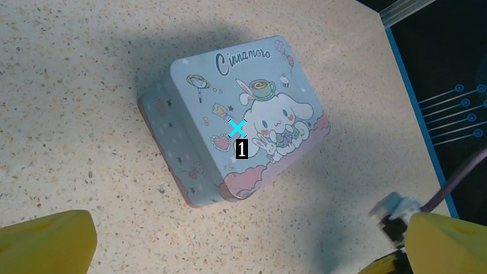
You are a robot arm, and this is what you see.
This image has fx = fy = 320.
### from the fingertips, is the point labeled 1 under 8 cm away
no

